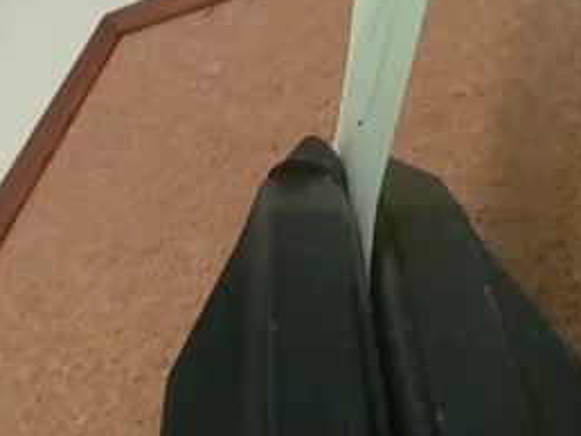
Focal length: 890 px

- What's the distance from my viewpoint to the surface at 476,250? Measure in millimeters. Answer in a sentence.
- The surface at 476,250 has a depth from the camera of 76 mm.
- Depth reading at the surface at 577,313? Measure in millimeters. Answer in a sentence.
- The depth of the surface at 577,313 is 150 mm.
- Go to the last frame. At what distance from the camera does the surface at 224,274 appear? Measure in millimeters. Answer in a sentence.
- The picture puts the surface at 224,274 at a depth of 77 mm.
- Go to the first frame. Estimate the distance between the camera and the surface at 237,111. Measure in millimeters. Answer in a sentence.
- The scene depth at the surface at 237,111 is 250 mm.
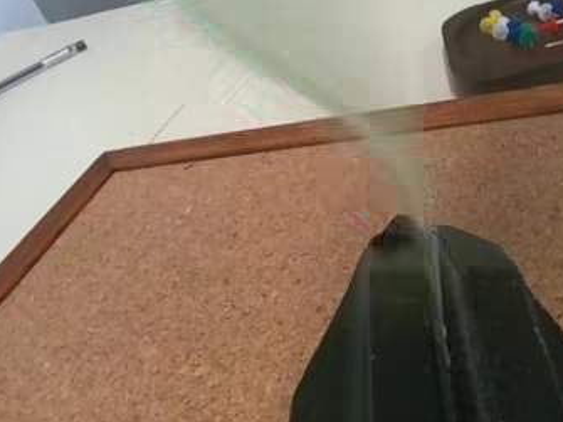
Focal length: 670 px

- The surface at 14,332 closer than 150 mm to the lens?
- No.
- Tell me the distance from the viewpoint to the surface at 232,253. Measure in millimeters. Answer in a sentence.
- The z-distance from the camera to the surface at 232,253 is 235 mm.
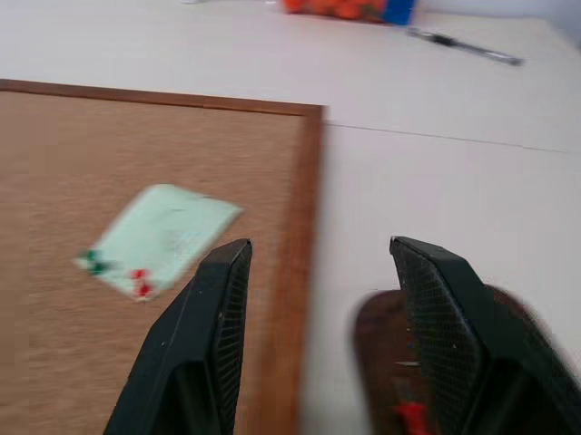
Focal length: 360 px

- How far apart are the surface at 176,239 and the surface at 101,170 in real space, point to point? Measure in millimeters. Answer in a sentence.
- The real-world distance between the surface at 176,239 and the surface at 101,170 is approximately 86 mm.
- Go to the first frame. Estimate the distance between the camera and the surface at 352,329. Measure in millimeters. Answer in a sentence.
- From the lens, the surface at 352,329 is about 67 mm away.
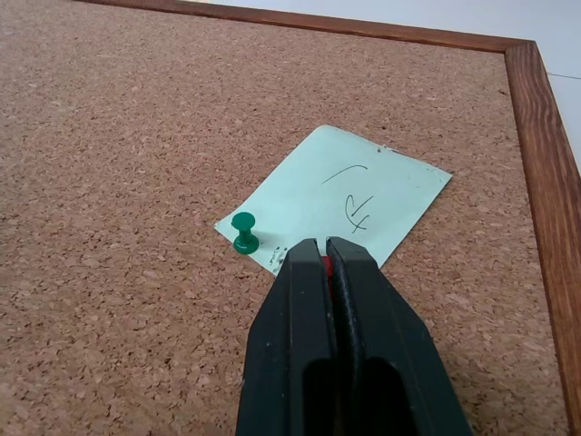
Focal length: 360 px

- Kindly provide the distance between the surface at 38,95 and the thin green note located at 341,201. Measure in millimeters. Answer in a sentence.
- The real-world distance between the surface at 38,95 and the thin green note located at 341,201 is approximately 158 mm.
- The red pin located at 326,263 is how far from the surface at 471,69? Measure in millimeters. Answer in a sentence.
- The vector from the surface at 471,69 to the red pin located at 326,263 has a length of 158 mm.
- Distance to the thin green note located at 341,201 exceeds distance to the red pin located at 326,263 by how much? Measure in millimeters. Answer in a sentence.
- Along the optical axis, the thin green note located at 341,201 is offset behind the red pin located at 326,263 by 31 mm.
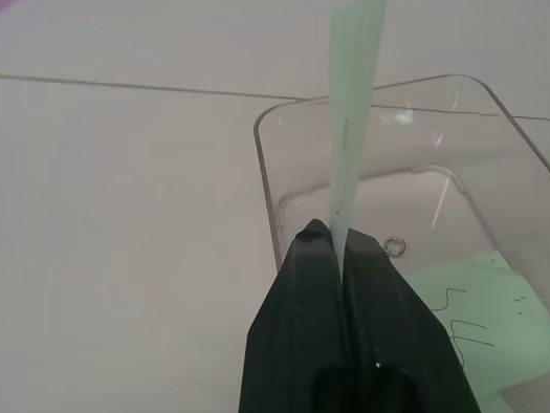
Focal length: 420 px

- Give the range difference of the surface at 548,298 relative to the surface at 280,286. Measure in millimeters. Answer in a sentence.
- The surface at 548,298 is farther from the camera than the surface at 280,286 by 96 mm.
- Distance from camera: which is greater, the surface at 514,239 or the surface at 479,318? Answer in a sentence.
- Comparing the surface at 479,318 and the surface at 514,239, the more distant object is the surface at 514,239.
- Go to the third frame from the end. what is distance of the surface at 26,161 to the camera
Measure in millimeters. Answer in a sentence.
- The distance from the camera to the surface at 26,161 is 235 mm.
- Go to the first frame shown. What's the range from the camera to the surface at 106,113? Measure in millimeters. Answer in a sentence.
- The surface at 106,113 sits 294 mm from the camera.
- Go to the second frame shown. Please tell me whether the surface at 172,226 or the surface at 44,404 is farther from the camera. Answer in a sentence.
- When the surface at 172,226 and the surface at 44,404 are compared by camera distance, the farther is the surface at 172,226.
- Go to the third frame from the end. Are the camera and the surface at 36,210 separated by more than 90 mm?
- Yes.
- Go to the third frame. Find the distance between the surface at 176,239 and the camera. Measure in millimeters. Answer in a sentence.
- The z-distance from the camera to the surface at 176,239 is 189 mm.
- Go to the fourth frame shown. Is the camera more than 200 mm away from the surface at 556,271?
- No.
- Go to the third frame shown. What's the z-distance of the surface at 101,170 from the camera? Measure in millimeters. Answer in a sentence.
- As far as I can tell, the surface at 101,170 is 231 mm from the camera.
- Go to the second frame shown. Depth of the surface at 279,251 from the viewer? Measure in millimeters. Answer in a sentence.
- From the lens, the surface at 279,251 is about 225 mm away.
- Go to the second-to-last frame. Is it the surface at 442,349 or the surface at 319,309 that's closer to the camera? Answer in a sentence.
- Of the two, the surface at 442,349 and the surface at 319,309, the one nearest the camera is the surface at 319,309.
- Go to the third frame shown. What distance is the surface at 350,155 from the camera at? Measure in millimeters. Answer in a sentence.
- The surface at 350,155 lies at roughly 270 mm from the camera.
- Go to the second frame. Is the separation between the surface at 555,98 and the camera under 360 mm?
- Yes.
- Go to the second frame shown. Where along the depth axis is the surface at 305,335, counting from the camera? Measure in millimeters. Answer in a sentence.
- The surface at 305,335 sits 189 mm from the camera.
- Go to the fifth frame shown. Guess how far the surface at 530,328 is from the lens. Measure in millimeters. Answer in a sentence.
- Looking through the camera, the surface at 530,328 is about 154 mm away.
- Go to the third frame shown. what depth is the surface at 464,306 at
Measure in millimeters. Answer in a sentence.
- The camera sees the surface at 464,306 at a depth of 65 mm.
